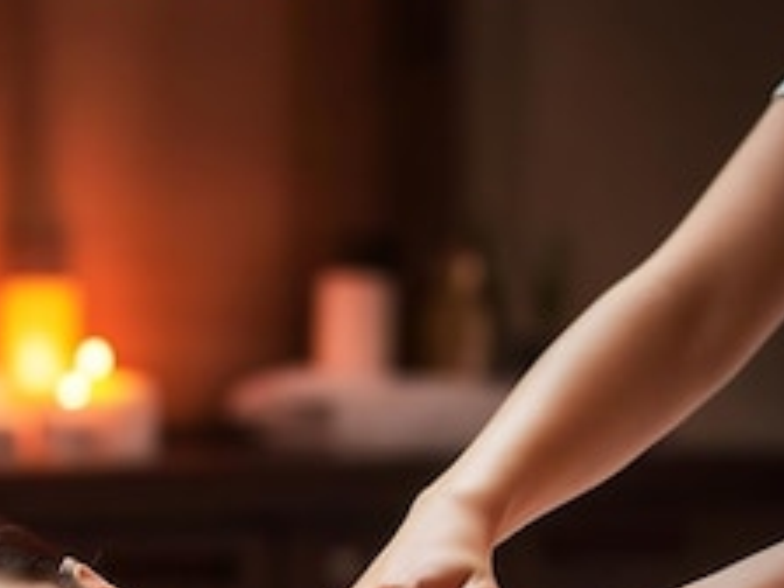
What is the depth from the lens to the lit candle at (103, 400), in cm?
300.2
